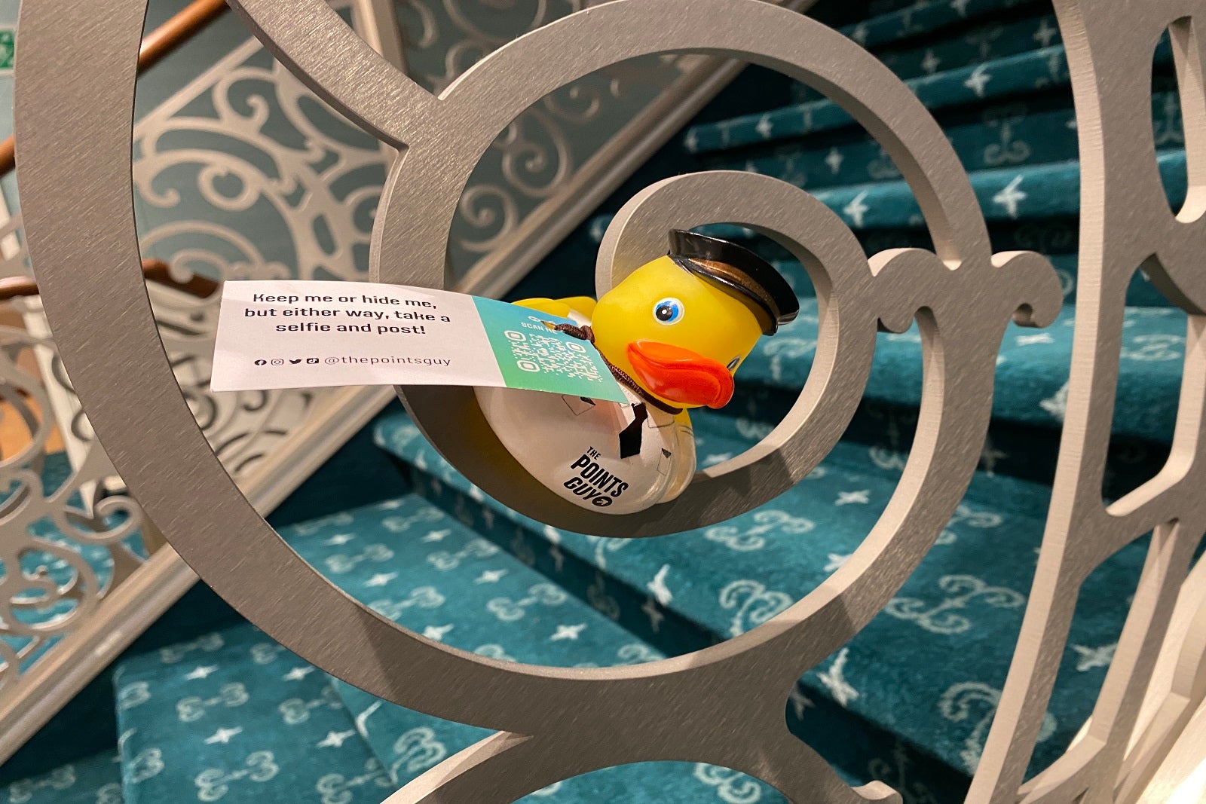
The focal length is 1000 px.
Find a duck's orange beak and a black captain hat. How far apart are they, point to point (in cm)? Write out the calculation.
Duck's orange beak: pixel (681, 374), depth ~ 21.7 cm
Black captain hat: pixel (737, 275), depth ~ 22.4 cm
Difference in the image plane ~ 2.6 cm
Depth difference = 22.4 - 21.7 = 0.7 cm
Total distance = sqrt(difference in the image plane**2 + depth difference**2) = sqrt(2.6**2 + 0.7**2) = 2.7 cm
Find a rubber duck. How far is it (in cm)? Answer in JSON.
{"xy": [651, 369], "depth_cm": 21.9}
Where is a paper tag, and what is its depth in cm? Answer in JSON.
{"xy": [395, 343], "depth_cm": 18.1}
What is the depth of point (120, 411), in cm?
17.4
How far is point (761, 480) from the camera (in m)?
0.248
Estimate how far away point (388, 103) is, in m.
0.194
